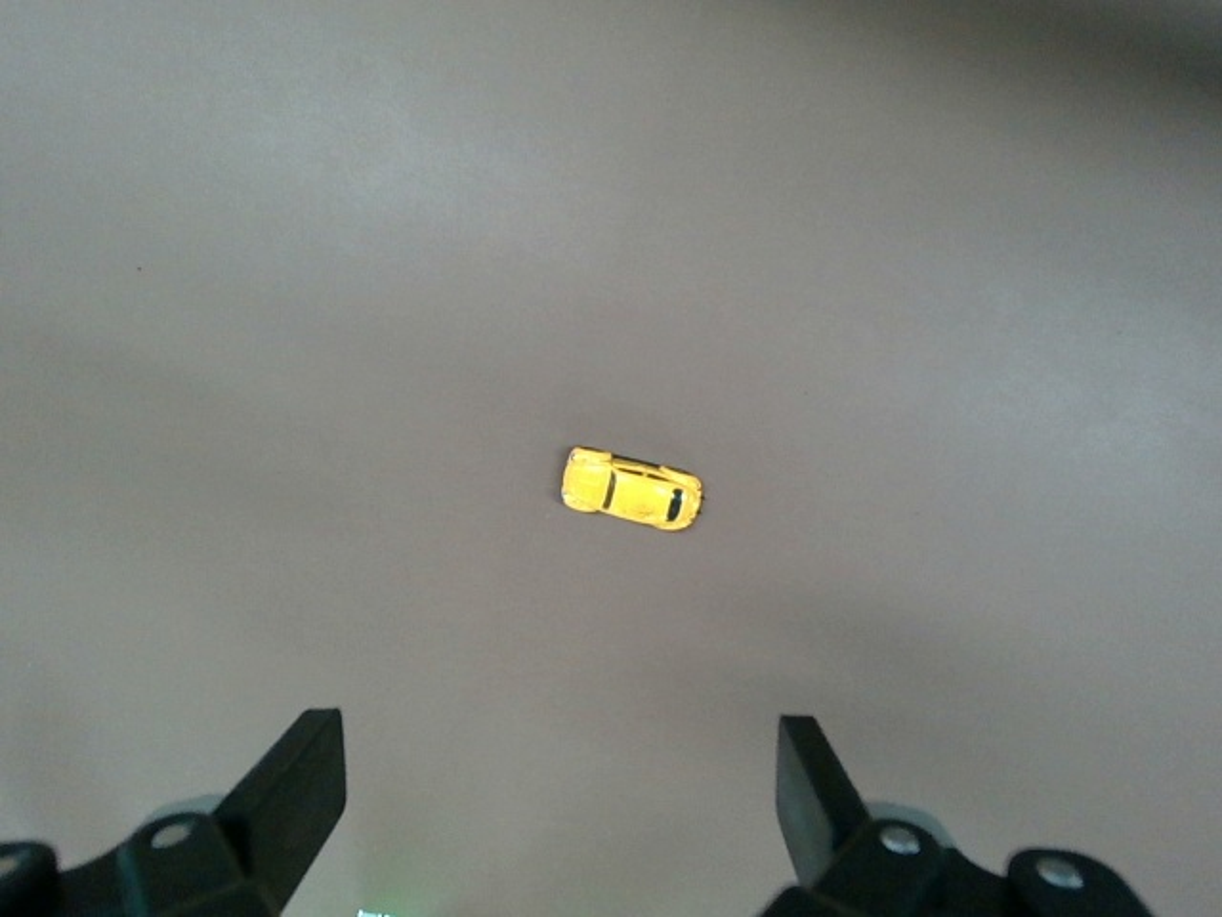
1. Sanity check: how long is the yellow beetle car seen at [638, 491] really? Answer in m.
It measures roughly 0.106 m.
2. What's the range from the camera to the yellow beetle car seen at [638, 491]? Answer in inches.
Roughly 21.7 in.
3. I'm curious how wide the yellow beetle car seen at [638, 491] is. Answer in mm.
Probably around 45 mm.
